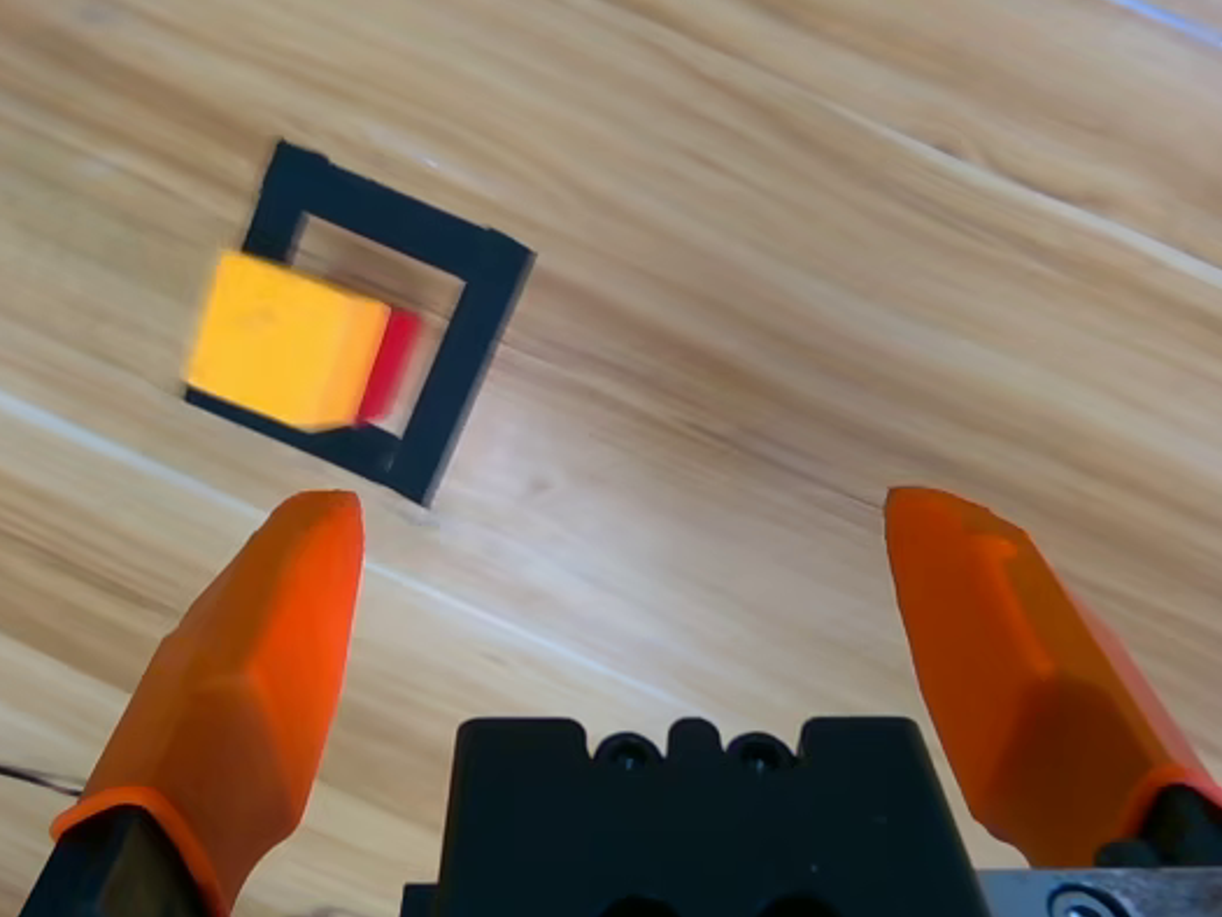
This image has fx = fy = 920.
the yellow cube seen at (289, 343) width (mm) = 51
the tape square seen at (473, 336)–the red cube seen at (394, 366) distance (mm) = 32
